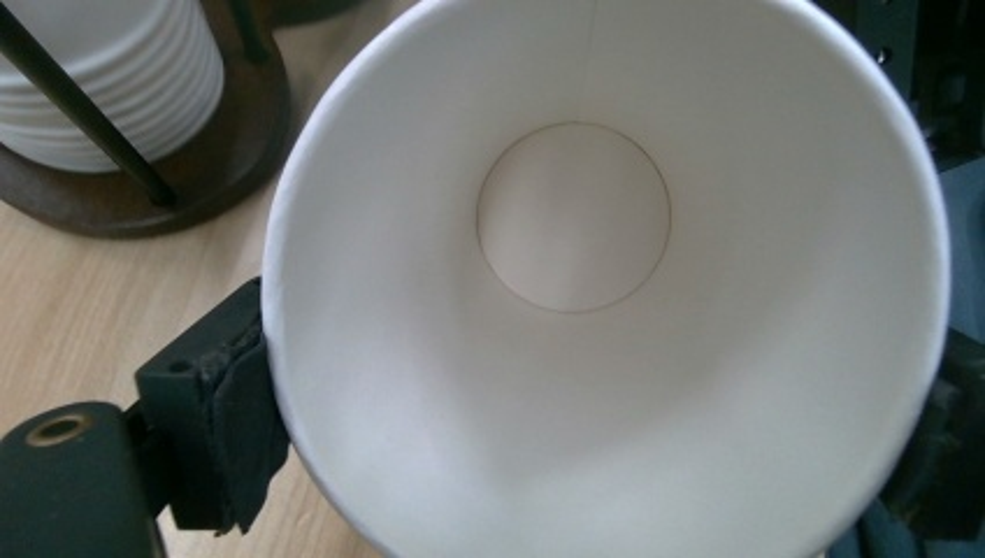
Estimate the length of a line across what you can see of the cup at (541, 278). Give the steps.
Real size ≈ 9.1 cm
Opposite edges: (265, 278), (946, 278)
Apparent size = 946 - 265 = 681 px
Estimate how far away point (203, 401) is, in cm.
6.2
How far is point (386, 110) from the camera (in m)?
0.08
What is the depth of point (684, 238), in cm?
12.5
